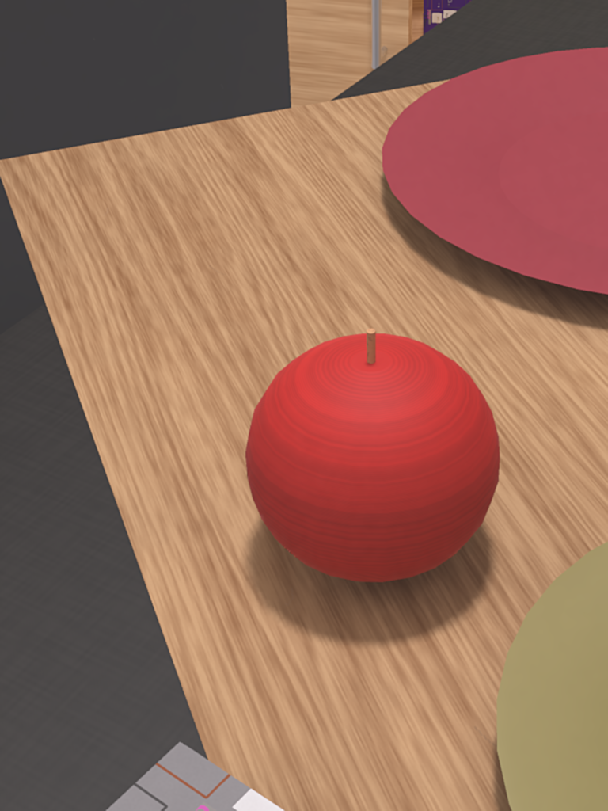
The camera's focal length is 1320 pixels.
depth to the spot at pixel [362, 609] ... 39.2 centimetres
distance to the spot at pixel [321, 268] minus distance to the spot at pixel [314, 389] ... 18.3 centimetres
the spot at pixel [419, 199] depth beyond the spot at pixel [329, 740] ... 21.3 centimetres
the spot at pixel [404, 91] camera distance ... 69.5 centimetres
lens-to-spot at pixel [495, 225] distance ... 55.3 centimetres
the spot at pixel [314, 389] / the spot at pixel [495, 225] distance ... 21.2 centimetres
